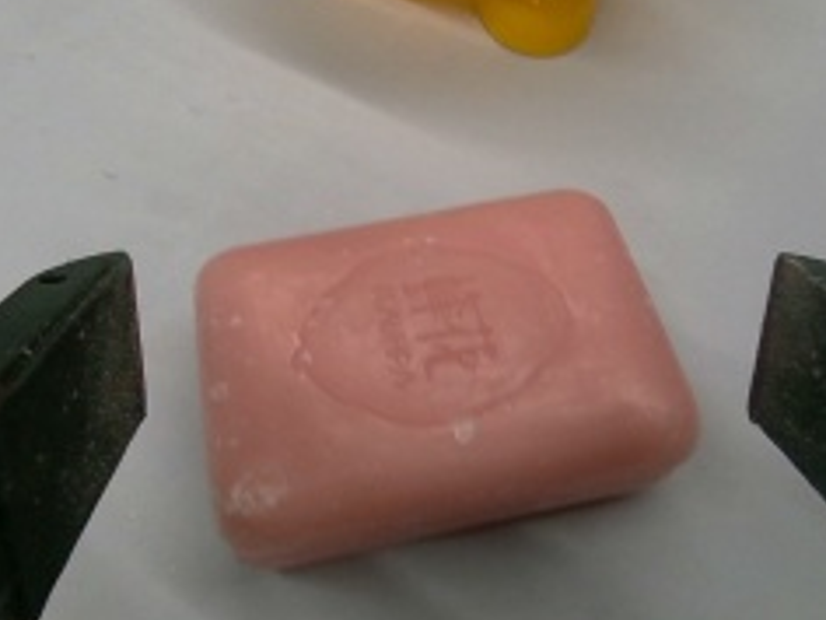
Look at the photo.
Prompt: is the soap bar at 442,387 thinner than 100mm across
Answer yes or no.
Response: Yes.

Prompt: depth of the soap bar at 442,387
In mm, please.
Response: I'd say 118mm.

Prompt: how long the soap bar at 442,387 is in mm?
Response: I'd put the soap bar at 442,387 at 74mm.

